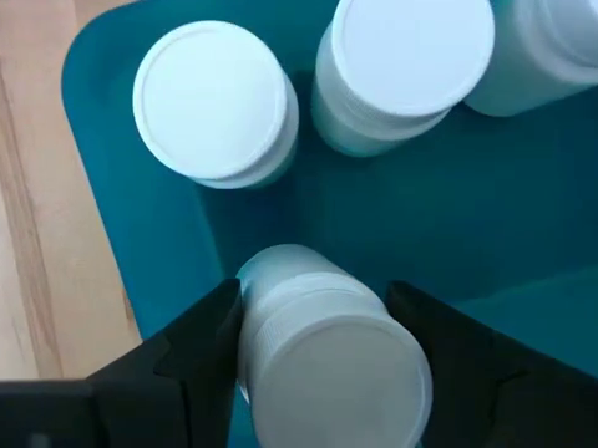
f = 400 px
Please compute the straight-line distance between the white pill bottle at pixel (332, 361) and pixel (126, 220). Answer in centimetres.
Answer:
12.1 cm
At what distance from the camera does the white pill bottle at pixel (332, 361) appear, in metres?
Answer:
0.078 m
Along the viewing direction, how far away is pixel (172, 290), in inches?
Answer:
6.6 in
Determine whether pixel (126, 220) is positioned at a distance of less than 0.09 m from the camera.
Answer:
No
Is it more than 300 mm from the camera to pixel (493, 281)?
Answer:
No
